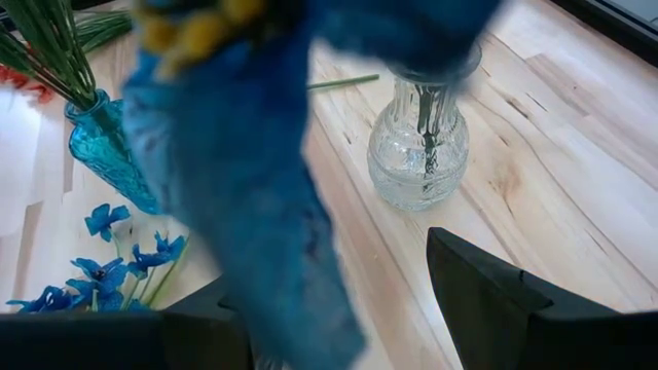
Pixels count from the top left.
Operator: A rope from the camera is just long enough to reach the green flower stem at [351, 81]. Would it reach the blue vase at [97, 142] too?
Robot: yes
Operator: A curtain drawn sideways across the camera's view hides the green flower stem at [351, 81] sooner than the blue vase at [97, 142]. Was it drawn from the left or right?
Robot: right
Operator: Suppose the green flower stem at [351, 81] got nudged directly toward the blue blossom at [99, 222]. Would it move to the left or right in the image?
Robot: left
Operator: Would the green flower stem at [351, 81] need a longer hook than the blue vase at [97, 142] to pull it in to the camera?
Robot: yes
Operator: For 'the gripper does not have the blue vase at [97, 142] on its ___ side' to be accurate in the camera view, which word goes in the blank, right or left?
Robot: right
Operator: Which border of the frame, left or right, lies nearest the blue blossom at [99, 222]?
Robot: left
